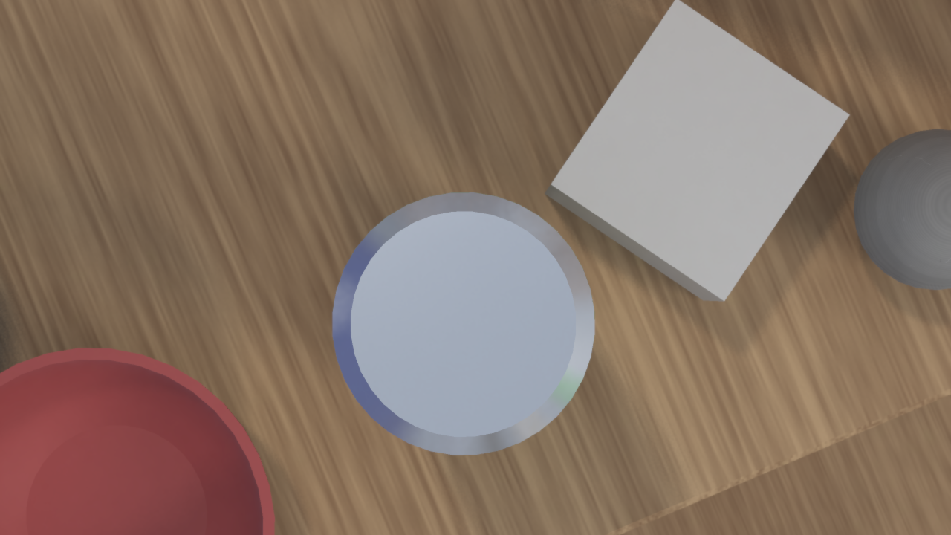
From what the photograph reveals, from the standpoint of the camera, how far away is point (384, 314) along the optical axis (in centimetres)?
33.2

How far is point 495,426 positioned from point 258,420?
0.15 meters

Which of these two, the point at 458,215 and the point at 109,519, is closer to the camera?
the point at 458,215

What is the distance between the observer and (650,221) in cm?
42.6

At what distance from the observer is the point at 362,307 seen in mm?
332

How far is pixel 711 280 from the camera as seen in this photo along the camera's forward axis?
16.78 inches

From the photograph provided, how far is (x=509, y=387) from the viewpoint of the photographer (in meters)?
0.33

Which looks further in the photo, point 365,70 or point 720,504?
point 720,504

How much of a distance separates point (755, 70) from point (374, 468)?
151 millimetres

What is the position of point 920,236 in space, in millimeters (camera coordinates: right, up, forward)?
(114, 8, 427)

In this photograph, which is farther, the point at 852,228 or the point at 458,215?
the point at 852,228

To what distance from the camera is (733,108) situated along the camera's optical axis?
42.7 centimetres

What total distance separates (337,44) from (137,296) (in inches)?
3.54

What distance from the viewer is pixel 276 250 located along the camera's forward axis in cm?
46.6

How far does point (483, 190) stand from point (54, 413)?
133 mm

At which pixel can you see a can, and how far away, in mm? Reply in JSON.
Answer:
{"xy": [463, 323], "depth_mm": 332}

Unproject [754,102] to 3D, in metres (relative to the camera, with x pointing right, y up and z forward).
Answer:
(0.071, 0.042, 0.427)

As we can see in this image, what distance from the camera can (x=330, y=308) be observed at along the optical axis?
18.35 inches
